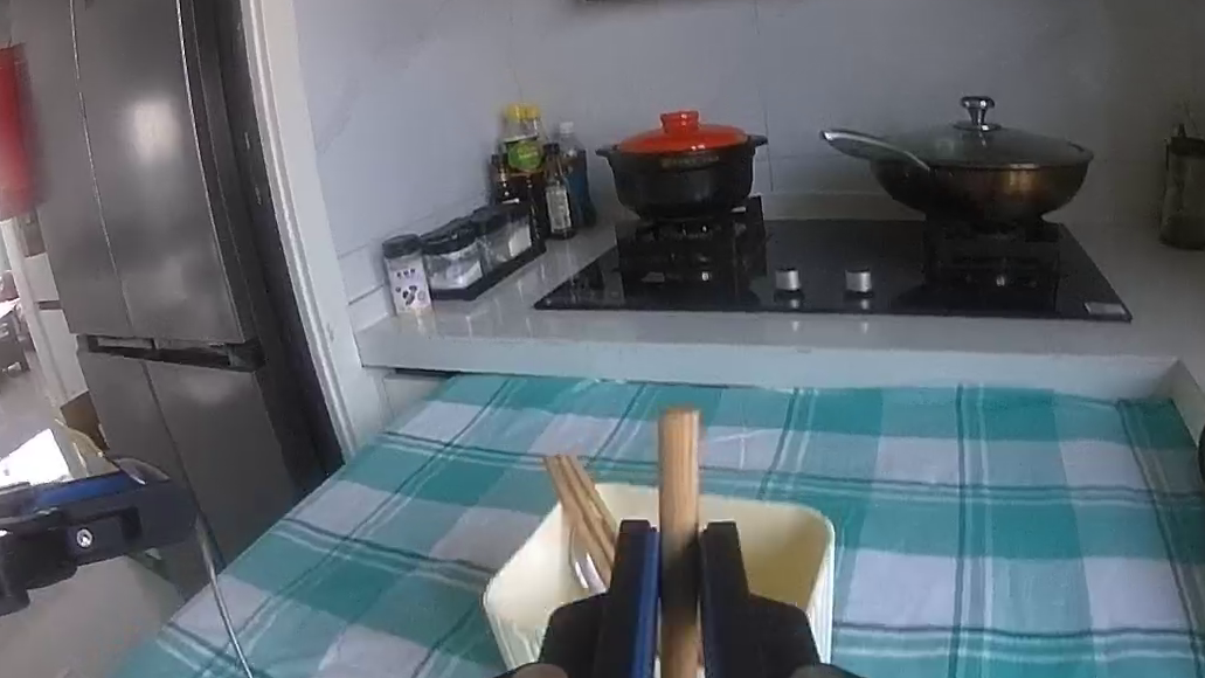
Let me know whether the pot @ <687, 165> exceeds 9.1 cm in width. Answer: yes
